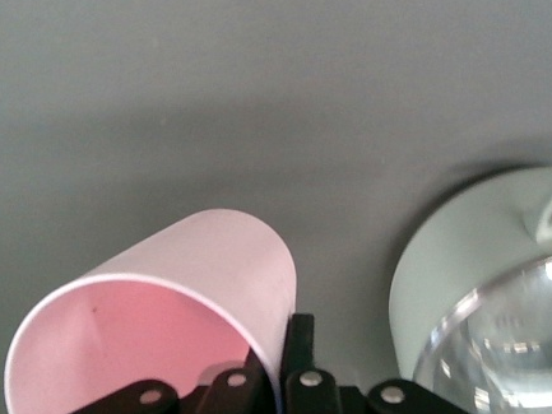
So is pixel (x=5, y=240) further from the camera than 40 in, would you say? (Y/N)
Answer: N
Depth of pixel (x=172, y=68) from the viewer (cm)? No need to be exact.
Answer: It's about 38 cm away.
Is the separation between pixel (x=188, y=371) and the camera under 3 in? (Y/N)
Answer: N
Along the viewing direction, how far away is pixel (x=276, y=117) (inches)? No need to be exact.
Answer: 15 in from the camera.
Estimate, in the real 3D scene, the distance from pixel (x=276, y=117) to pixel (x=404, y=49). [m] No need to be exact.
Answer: That's roughly 0.11 m.
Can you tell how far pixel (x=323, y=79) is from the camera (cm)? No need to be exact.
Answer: It's about 37 cm away.
